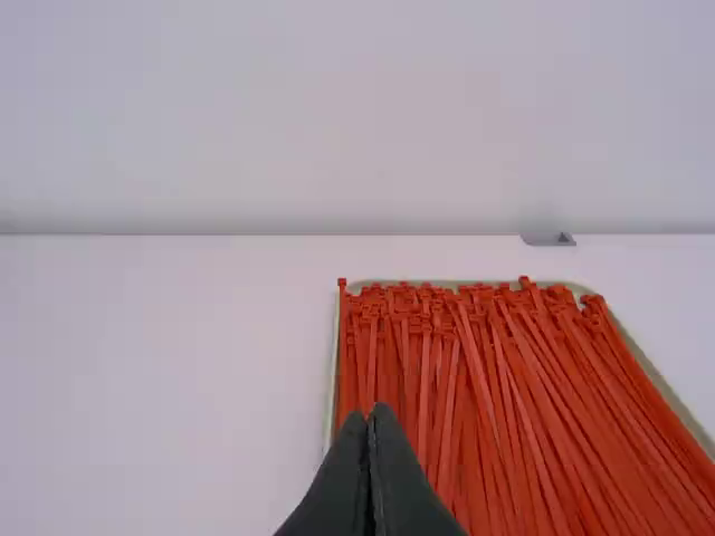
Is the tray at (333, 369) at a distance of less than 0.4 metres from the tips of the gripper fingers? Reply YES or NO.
YES
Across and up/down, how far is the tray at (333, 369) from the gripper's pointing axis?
left 0.027 metres, down 0.151 metres
